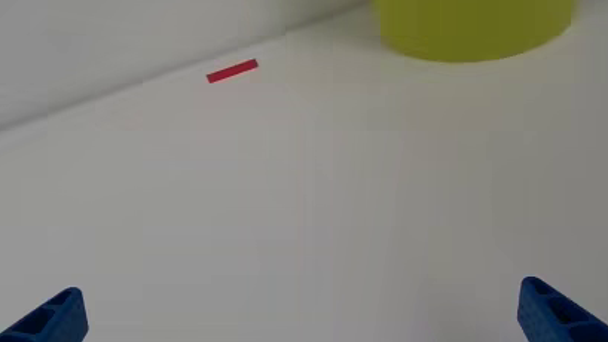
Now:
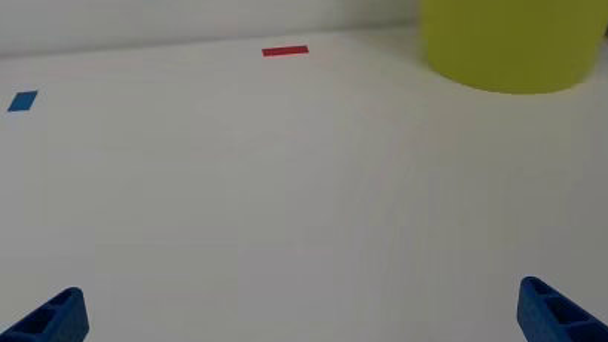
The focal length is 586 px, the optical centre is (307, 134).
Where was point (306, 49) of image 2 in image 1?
[256, 63]
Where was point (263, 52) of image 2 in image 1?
[209, 78]
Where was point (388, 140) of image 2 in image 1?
[366, 151]
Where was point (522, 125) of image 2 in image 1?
[514, 95]
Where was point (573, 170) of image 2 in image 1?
[586, 136]
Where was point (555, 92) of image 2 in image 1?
[541, 46]
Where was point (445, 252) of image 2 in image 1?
[460, 284]
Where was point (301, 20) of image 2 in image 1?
[243, 31]
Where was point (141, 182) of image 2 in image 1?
[89, 275]
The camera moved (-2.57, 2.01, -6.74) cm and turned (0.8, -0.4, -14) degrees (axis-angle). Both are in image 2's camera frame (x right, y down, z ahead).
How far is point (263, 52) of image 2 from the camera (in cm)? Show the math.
In image 1: (209, 78)
Lens distortion: small
With the camera's turn undone = (209, 78) rotated by (-0.8, 0.4, 14) degrees = (229, 65)
Shift in x = 229 − 263 = -34 px
Pixels from centre = 229 − 307 = -78 px
Depth = (focal length × move right − pixels from centre × move ahead) ÷ shift = (586 × (-2.57) − (-78) × (-6.74)) ÷ (-34) = (-1506.02 − 525.72) ÷ (-34) = -2031.74 ÷ (-34) = 59.8 cm
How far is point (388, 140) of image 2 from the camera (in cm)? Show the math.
In image 1: (366, 151)
Lens distortion: small
With the camera's turn undone = (366, 151) rotated by (-0.8, 0.4, 14) degrees = (363, 173)
Shift in y = 173 − 140 = 33 px
Pixels from centre = 173 − 134 = 39 px
Depth = (focal length × move down − pixels from centre × move ahead) ÷ shift = (586 × 2.01 − 39 × (-6.74)) ÷ 33 = (1177.86 − (-262.86)) ÷ 33 = 1440.72 ÷ 33 = 43.7 cm
